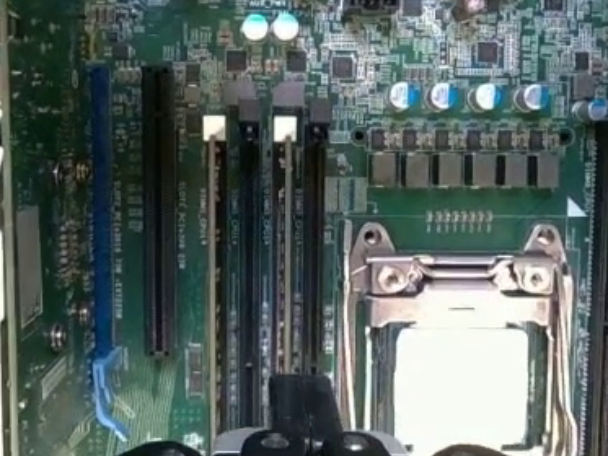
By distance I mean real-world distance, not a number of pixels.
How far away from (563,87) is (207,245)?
0.12 m

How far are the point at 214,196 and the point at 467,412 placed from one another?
0.355 ft

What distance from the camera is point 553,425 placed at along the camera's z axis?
21.9cm

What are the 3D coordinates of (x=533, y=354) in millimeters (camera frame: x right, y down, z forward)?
(74, 41, 215)

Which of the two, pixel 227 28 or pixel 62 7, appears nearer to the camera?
pixel 62 7

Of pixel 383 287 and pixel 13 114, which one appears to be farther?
pixel 383 287

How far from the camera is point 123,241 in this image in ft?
0.66

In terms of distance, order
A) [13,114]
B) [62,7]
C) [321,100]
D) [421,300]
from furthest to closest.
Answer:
[421,300] > [321,100] > [62,7] > [13,114]

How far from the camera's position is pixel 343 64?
0.20 meters

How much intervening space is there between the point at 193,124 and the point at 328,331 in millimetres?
79

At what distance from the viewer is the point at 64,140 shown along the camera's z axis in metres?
0.16

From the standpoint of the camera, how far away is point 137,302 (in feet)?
0.67

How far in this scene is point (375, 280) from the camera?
0.675 feet

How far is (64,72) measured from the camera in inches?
6.32

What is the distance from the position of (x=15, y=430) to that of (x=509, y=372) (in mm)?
149

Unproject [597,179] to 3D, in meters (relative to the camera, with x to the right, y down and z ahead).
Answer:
(0.094, -0.016, 0.213)

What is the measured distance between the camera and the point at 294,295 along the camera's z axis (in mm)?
207
